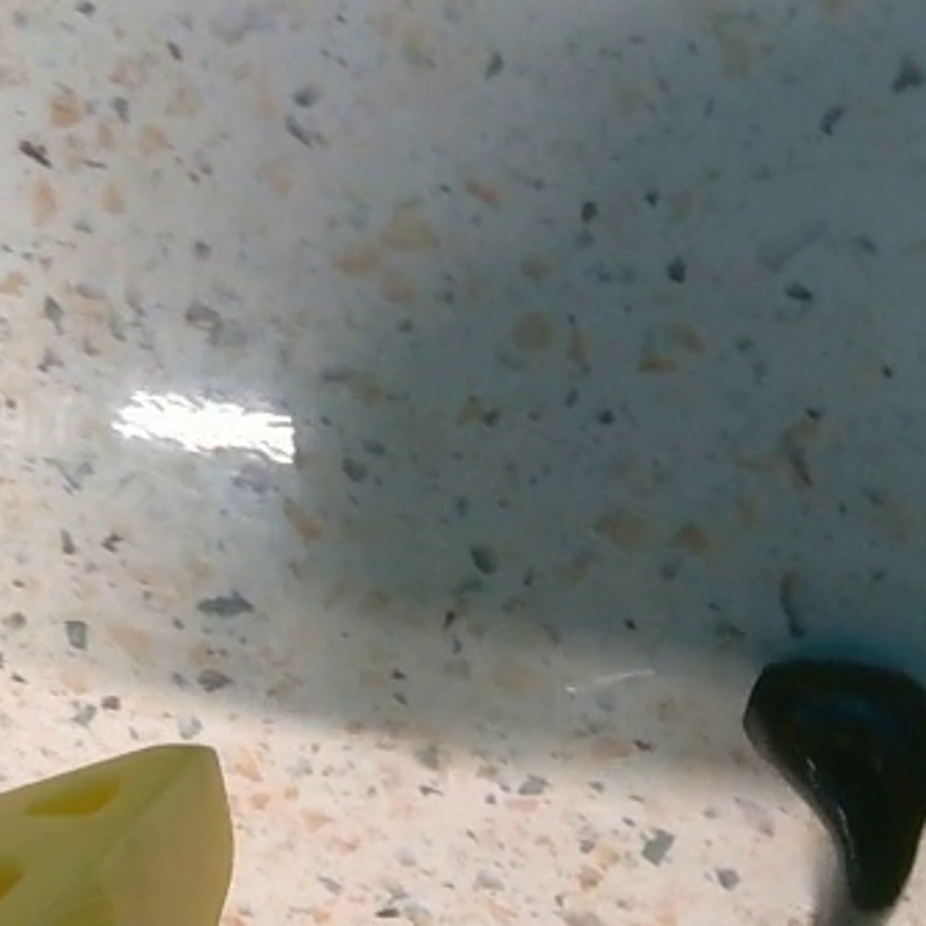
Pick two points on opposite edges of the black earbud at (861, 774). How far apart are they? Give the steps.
Actual size ≈ 2.2 cm
Opposite edges: (820, 654), (902, 890)
Size in the image = sqrt((902 - 820)^2 + (890 - 654)^2) = 250 px
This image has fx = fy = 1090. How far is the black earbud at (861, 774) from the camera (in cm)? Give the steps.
Distance from the camera = focal length * actual size / size in the image = 1090 * 2.2 / 250 = 9.6 cm
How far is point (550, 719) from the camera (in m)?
0.102
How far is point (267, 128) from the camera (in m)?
0.089
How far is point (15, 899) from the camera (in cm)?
6.6
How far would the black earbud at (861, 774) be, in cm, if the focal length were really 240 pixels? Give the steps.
Distance from the camera = focal length * actual size / size in the image = 240 * 2.2 / 250 = 2.1 cm
